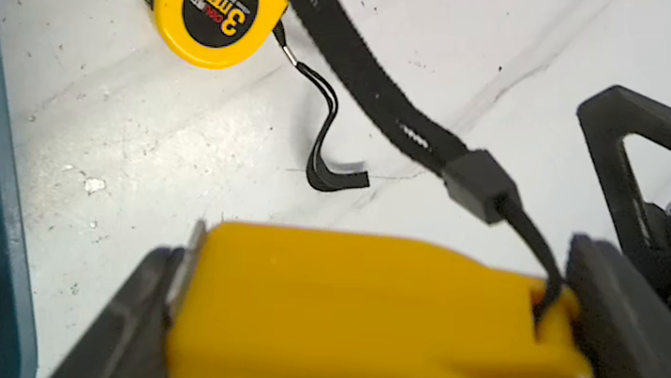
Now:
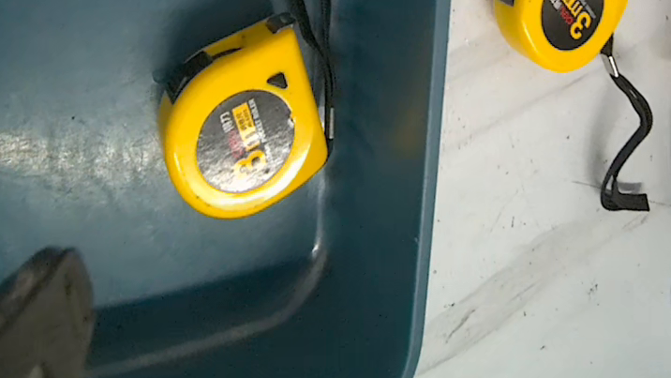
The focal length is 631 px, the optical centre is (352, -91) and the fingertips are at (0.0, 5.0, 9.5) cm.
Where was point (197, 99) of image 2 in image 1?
out of view
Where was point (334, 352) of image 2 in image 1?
out of view
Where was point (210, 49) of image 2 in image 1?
out of view
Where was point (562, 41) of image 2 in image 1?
[213, 39]
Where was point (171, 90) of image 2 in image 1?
out of view
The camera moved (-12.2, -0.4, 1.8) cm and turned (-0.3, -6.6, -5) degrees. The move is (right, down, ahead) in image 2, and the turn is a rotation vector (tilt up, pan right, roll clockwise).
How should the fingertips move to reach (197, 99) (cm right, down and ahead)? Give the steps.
Match in image 1: out of view, so can't triangulate
Depth ≈ 20.9 cm
Right of the camera ≈ -5.1 cm
Down from the camera ≈ 5.9 cm
Offset = (right, down, depth) − fingertips = (-5.1, 5.9, 20.9) − (0.0, 5.0, 9.5) = (-5.1, 0.9, 11.4) cm
Between the fingers? no
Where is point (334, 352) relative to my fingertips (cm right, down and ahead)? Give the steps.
Match in image 1: out of view, so can't triangulate
Depth ≈ 24.2 cm
Right of the camera ≈ -0.8 cm
Down from the camera ≈ 15.9 cm
Offset = (right, down, depth) − fingertips = (-0.8, 15.9, 24.2) − (0.0, 5.0, 9.5) = (-0.8, 10.9, 14.7) cm
Between the fingers? no
